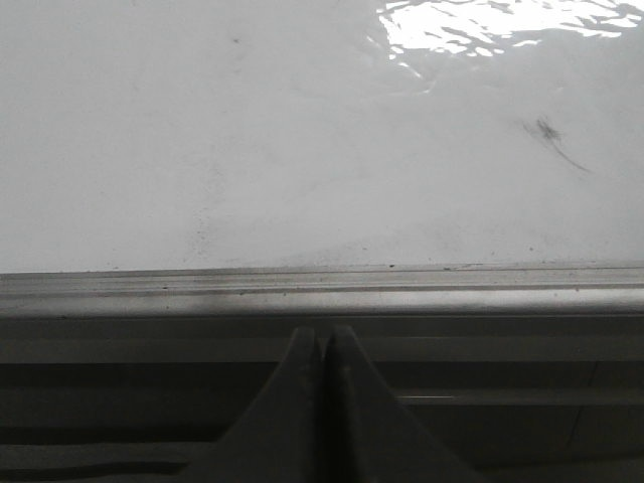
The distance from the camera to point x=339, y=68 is 22.5 cm.
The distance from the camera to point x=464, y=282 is 20.8 cm.
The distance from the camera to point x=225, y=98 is 22.7 cm.
